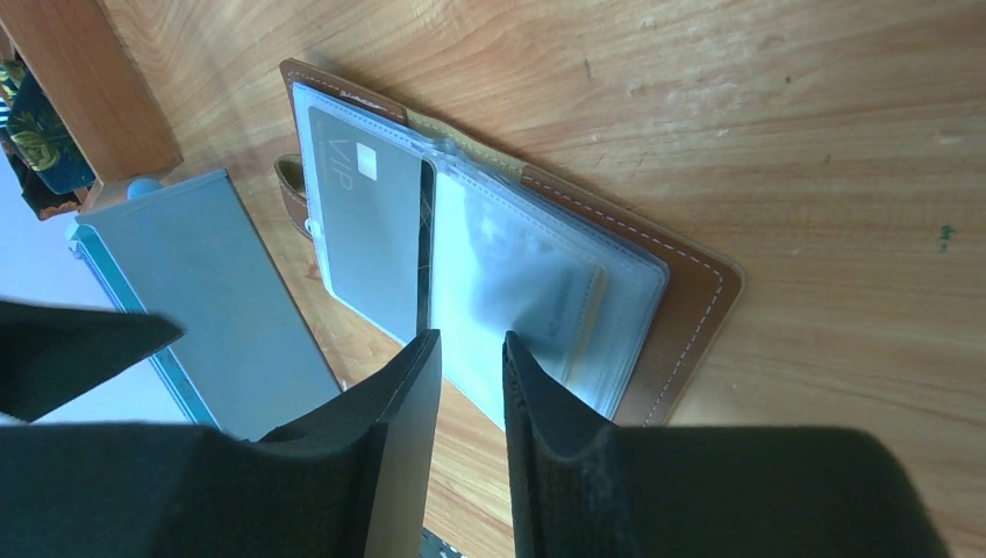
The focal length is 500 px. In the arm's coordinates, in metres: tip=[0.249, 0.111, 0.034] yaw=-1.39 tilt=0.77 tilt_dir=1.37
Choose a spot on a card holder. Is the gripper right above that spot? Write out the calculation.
Card holder: at (704, 290)
Where the gripper would land: (487, 328)
Error right in the picture ≈ 0.055 m
Error up in the picture ≈ 0.037 m
Picture right, in the arm's axes = (cos(yaw), sin(yaw)) = (cos(-1.39), sin(-1.39)) = (0.180, -0.984)
Picture up, in the arm's axes = (-sin(yaw), cos(yaw)) = (0.984, 0.180)
Move = error right * picture right + error up * picture up = 0.055 * (0.180, -0.984) + 0.037 * (0.984, 0.180) = (0.046, -0.047) m
Target = tip + move = (0.249, 0.111) + (0.046, -0.047) = (0.295, 0.064) m
Distance to move = sqrt(0.046^2 + (-0.047)^2) = 0.066 m
Lined up (within 0.02 m)? 0.066 >= 0.02, so no
